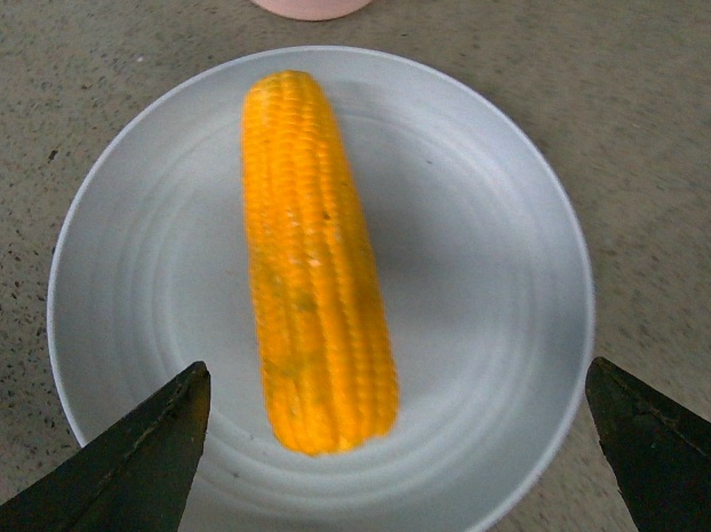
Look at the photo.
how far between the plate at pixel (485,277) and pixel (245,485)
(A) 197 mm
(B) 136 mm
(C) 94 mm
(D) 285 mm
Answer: (B) 136 mm
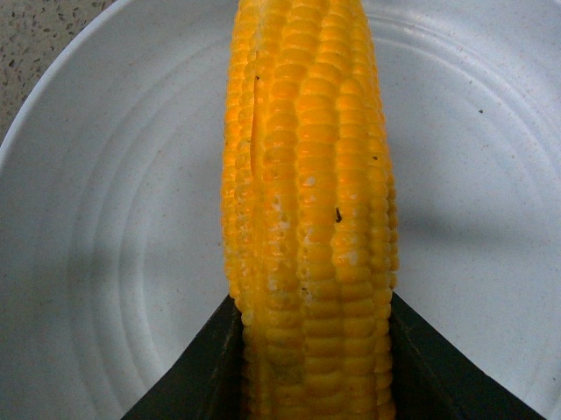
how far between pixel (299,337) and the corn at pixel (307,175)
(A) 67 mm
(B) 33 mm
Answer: (B) 33 mm
